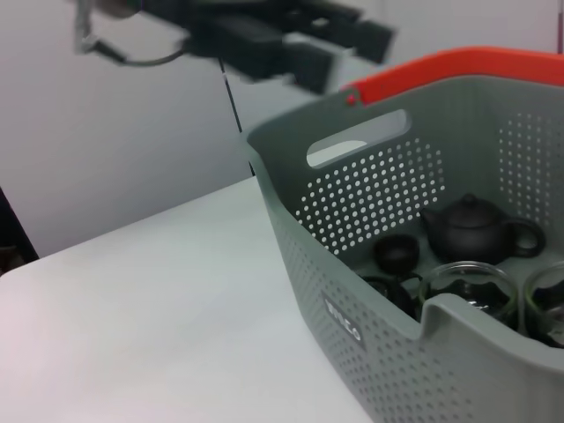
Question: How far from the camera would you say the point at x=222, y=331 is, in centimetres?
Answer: 54 centimetres

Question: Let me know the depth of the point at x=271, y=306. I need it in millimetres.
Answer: 552 millimetres

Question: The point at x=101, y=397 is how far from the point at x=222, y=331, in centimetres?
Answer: 12 centimetres

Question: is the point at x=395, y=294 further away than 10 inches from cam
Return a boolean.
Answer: true

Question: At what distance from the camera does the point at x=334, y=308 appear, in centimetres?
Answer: 36 centimetres

